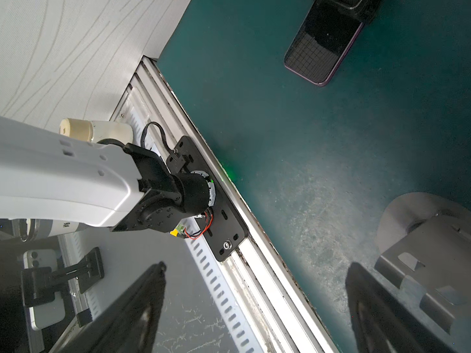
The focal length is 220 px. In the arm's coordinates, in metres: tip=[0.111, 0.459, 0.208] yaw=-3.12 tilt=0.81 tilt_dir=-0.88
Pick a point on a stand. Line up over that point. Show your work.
Stand: pixel (432, 250)
Going straight down, the gripper lands at: (342, 217)
Error right in the image ≈ 0.072 m
Error up in the image ≈ -0.005 m
Image right, in the arm's axes = (cos(yaw), sin(yaw)) = (cos(-3.12), sin(-3.12)) = (-1.000, -0.022)
Image up, in the arm's axes = (-sin(yaw), cos(yaw)) = (0.022, -1.000)
Move = error right × image right + error up × image up = 0.072 × (-1.000, -0.022) + (-0.005) × (0.022, -1.000) = (-0.072, 0.003) m
Goal = tip + move = (0.111, 0.459) + (-0.072, 0.003) = (0.039, 0.462) m
Length of the move = √((-0.072)² + 0.003²) = 0.072 m
Lined up before moving (within 0.02 m)? 0.072 ≥ 0.02, so no
